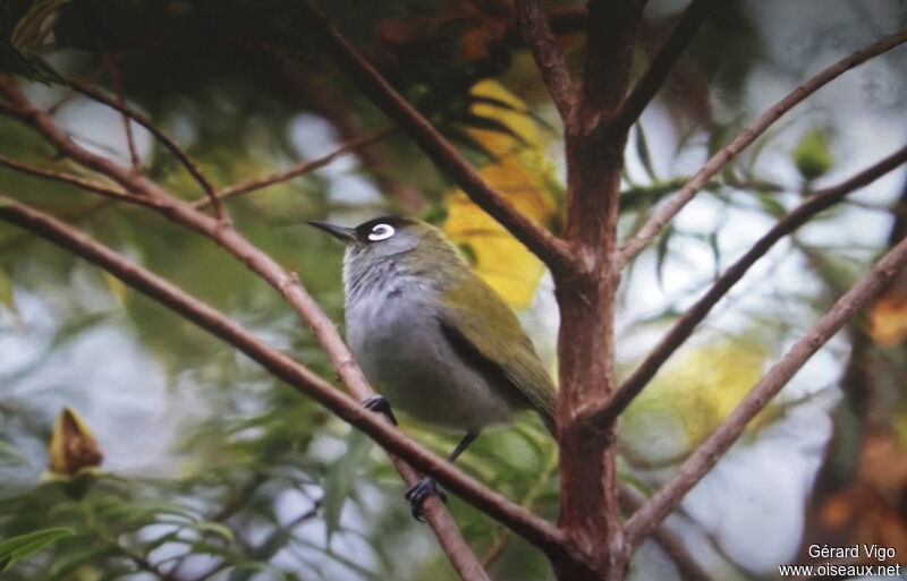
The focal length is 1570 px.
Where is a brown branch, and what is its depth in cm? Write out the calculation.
Pixel: (296, 168)
Endpoints: (194, 206), (396, 129)
Size in the image = √((396 − 194)² + (206 − 129)²) = 216 px
True size ≈ 6.5 cm
Distance from the camera = focal length × true size ÷ size in the image = 1570 × 6.5 ÷ 216 = 47.2 cm
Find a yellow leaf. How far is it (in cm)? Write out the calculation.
Pixel: (517, 187)
Endpoints: (503, 298), (506, 90)
Size in the image = √((506 − 503)² + (298 − 90)²) = 208 px
True size ≈ 6.2 cm
Distance from the camera = focal length × true size ÷ size in the image = 1570 × 6.2 ÷ 208 = 46.8 cm
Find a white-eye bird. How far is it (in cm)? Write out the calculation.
Pixel: (435, 334)
Endpoints: (358, 225), (551, 432)
Size in the image = √((551 − 358)² + (432 − 225)²) = 283 px
True size ≈ 8.0 cm
Distance from the camera = focal length × true size ÷ size in the image = 1570 × 8.0 ÷ 283 = 44.4 cm
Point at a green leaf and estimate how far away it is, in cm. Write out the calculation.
Pixel: (344, 478)
Endpoints: (328, 541), (361, 432)
Size in the image = √((361 − 328)² + (541 − 432)²) = 114 px
True size ≈ 3.3 cm
Distance from the camera = focal length × true size ÷ size in the image = 1570 × 3.3 ÷ 114 = 45.4 cm
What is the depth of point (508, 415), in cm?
44.5
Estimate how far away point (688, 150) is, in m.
0.453
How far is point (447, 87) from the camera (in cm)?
46.2
